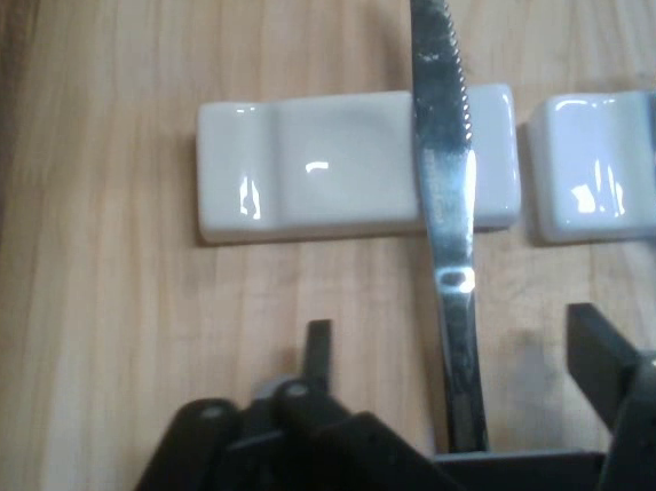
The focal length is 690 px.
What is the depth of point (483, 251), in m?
0.23
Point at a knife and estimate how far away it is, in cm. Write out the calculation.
Pixel: (442, 143)
Edges: (421, 203), (474, 198)
Span in the image = sqrt((474 - 421)**2 + (203 - 198)**2) = 53 px
Actual span ~ 1.6 cm
Distance = focal length * actual span / span in the image = 690 * 1.6 / 53 = 20.8 cm
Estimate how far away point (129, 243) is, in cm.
23.3
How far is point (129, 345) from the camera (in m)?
0.22
